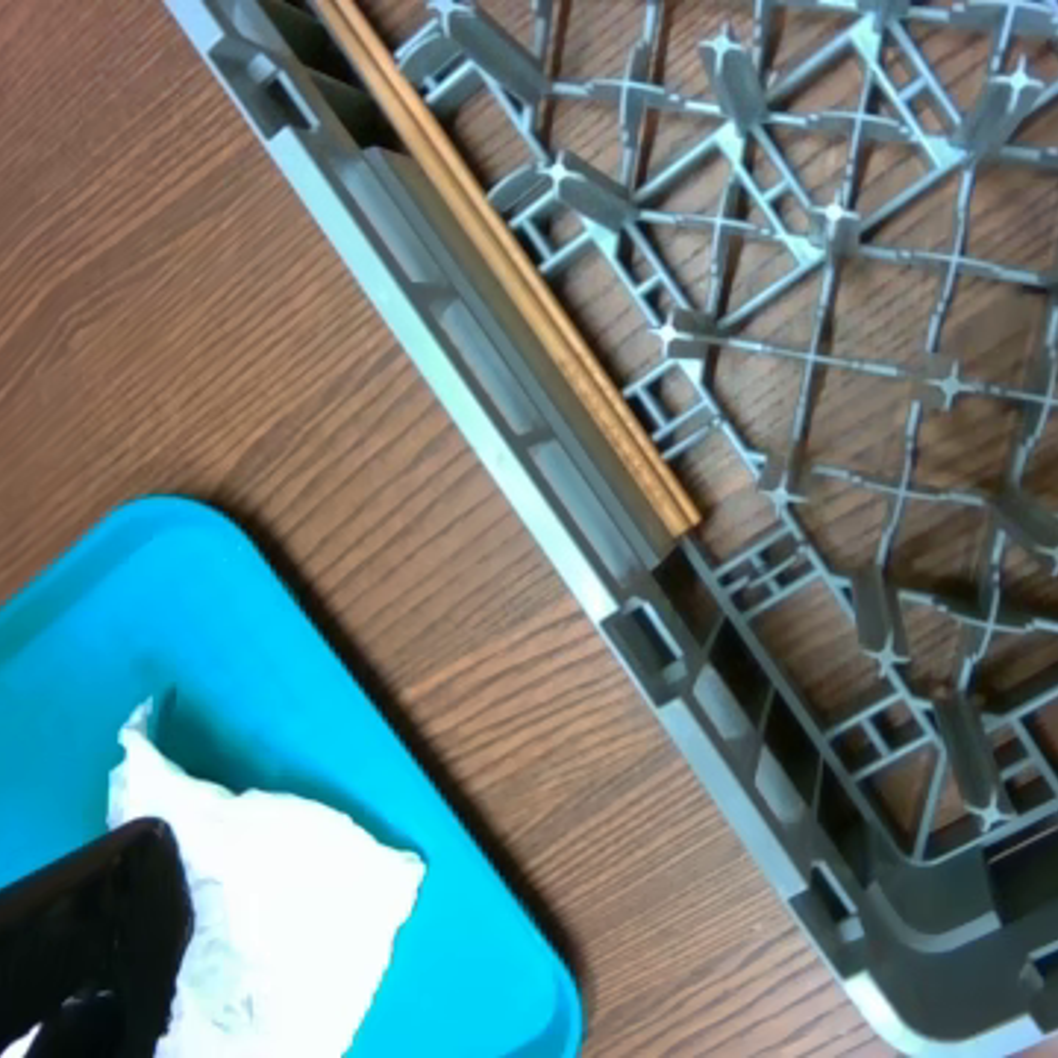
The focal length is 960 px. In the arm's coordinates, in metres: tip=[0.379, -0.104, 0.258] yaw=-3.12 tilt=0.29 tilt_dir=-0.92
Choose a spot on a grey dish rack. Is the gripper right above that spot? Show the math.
Grey dish rack: at (936, 880)
Where the gripper would land: (766, 485)
Offset right in the picture: about 0.065 m
Offset up in the picture: about -0.135 m
Picture right, in the arm's axes = (cos(yaw), sin(yaw)) = (cos(-3.12), sin(-3.12)) = (-1.000, -0.022)
Picture up, in the arm's axes = (-sin(yaw), cos(yaw)) = (0.022, -1.000)
Move = offset right * picture right + offset up * picture up = 0.065 * (-1.000, -0.022) + (-0.135) * (0.022, -1.000) = (-0.068, 0.134) m
Goal = tip + move = (0.379, -0.104) + (-0.068, 0.134) = (0.311, 0.030) m
Distance to move = sqrt((-0.068)^2 + 0.134^2) = 0.150 m
Lined up (within 0.02 m)? 0.150 >= 0.02, so no
